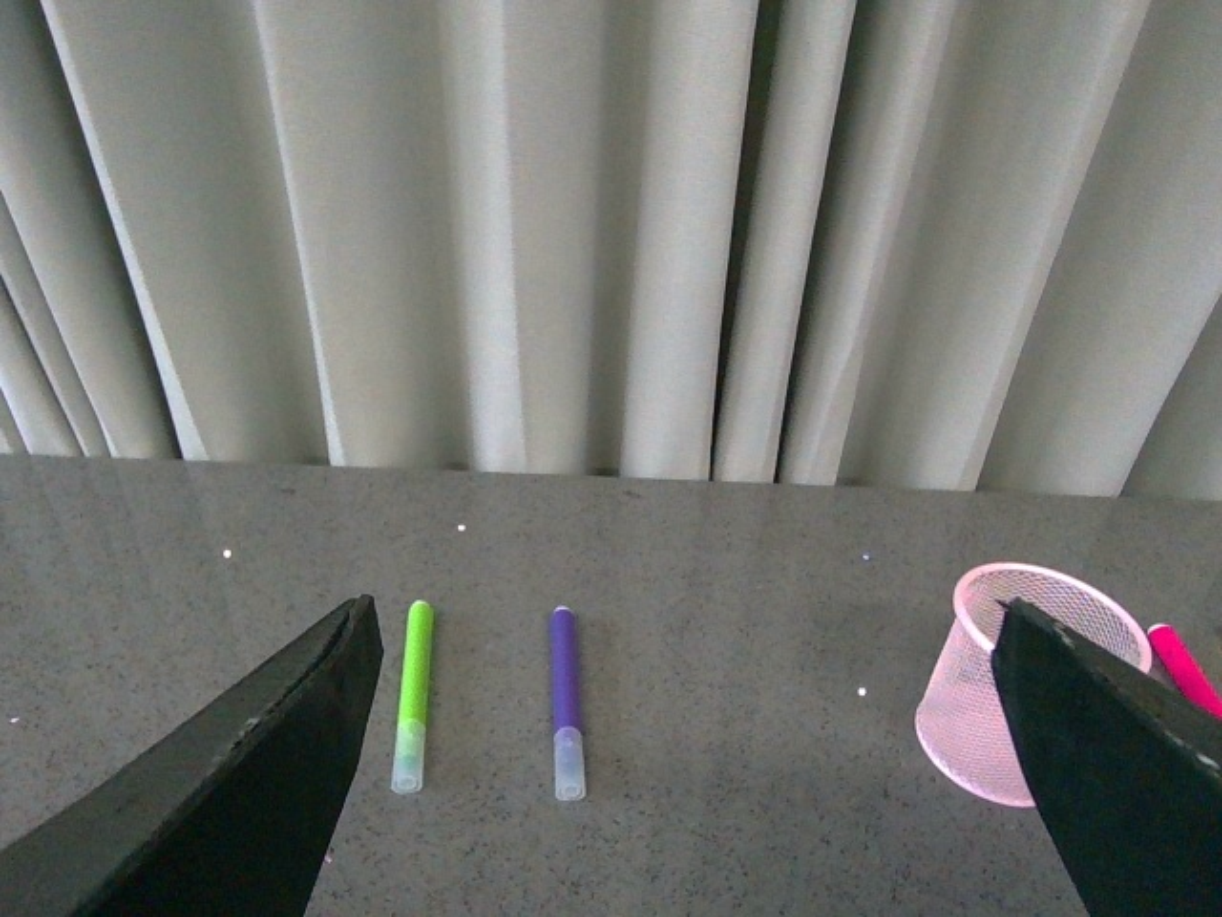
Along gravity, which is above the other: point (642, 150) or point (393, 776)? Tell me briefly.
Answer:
It's point (642, 150).
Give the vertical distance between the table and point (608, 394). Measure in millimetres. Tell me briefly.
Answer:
Its height is 66 mm.
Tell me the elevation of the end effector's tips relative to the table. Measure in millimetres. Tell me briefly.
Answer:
The tips are 280 mm up.
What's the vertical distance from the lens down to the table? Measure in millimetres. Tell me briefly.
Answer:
The camera is at 350 mm.
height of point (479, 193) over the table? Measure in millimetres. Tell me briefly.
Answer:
Its height is 233 mm.
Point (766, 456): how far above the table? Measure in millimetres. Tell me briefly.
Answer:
It's 26 mm up.
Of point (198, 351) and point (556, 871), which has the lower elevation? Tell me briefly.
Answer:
It's point (556, 871).
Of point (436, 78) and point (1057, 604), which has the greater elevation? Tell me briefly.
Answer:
It's point (436, 78).
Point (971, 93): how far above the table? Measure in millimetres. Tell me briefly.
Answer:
Its height is 315 mm.
